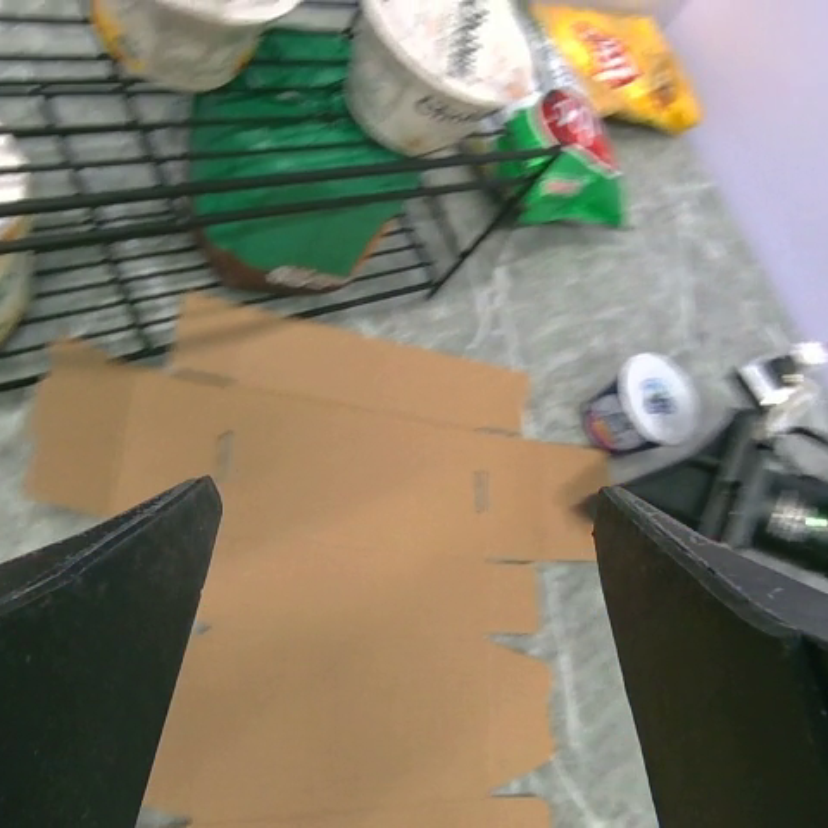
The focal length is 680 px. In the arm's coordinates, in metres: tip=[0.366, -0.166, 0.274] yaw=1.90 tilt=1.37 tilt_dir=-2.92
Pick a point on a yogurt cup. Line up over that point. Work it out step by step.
Yogurt cup: pixel (437, 64)
Going straight down, the gripper lands at: (195, 640)
Offset right in the picture: about 0.034 m
Offset up in the picture: about 0.228 m
Picture right, in the arm's axes = (cos(yaw), sin(yaw)) = (cos(1.90), sin(1.90)) = (-0.323, 0.946)
Picture up, in the arm's axes = (-sin(yaw), cos(yaw)) = (-0.946, -0.323)
Move = offset right * picture right + offset up * picture up = 0.034 * (-0.323, 0.946) + 0.228 * (-0.946, -0.323) = (-0.227, -0.041) m
Goal = tip + move = (0.366, -0.166) + (-0.227, -0.041) = (0.139, -0.207) m
Distance to move = sqrt((-0.227)^2 + (-0.041)^2) = 0.231 m
Lined up before moving (within 0.02 m)? 0.231 >= 0.02, so no
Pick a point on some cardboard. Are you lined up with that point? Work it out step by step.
Cardboard: pixel (349, 697)
Going straight down, the gripper lands at: (195, 640)
Offset right in the picture: about 0.090 m
Offset up in the picture: about -0.024 m
Picture right, in the arm's axes = (cos(yaw), sin(yaw)) = (cos(1.90), sin(1.90)) = (-0.323, 0.946)
Picture up, in the arm's axes = (-sin(yaw), cos(yaw)) = (-0.946, -0.323)
Move = offset right * picture right + offset up * picture up = 0.090 * (-0.323, 0.946) + (-0.024) * (-0.946, -0.323) = (-0.006, 0.093) m
Goal = tip + move = (0.366, -0.166) + (-0.006, 0.093) = (0.360, -0.073) m
Distance to move = sqrt((-0.006)^2 + 0.093^2) = 0.093 m
Lined up (within 0.02 m)? 0.093 >= 0.02, so no
